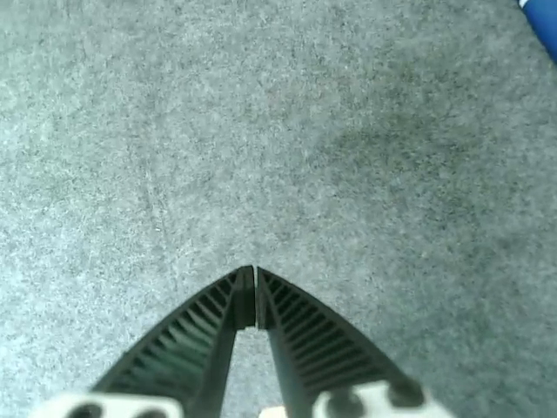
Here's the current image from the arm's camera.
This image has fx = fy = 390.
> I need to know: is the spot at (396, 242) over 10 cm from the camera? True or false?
true
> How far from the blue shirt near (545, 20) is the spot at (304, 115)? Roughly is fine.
about 14 cm
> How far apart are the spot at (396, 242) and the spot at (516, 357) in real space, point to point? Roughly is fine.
about 9 cm
